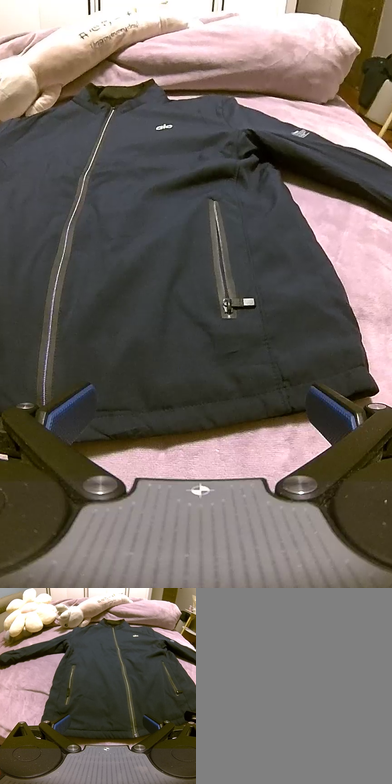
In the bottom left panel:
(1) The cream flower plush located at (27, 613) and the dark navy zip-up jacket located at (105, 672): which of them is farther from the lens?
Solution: The cream flower plush lies farther out.
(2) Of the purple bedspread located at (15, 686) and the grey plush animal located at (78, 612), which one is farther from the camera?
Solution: It would be the grey plush animal.
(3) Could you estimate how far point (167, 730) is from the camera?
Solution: I'd say 7.4 centimeters.
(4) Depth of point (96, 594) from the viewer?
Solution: Approximately 166.5 centimeters.
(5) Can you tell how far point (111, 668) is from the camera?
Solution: About 39.3 centimeters.
